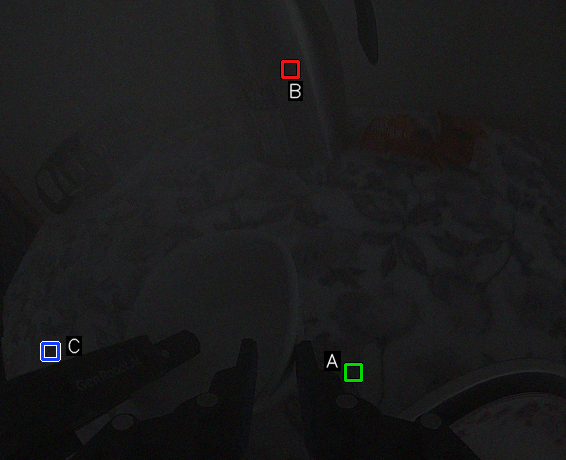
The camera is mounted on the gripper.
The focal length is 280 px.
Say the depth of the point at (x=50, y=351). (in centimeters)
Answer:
around 23.2cm
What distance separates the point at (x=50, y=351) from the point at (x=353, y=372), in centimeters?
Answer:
around 35.3cm
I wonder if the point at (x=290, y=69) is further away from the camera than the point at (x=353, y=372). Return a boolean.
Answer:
true
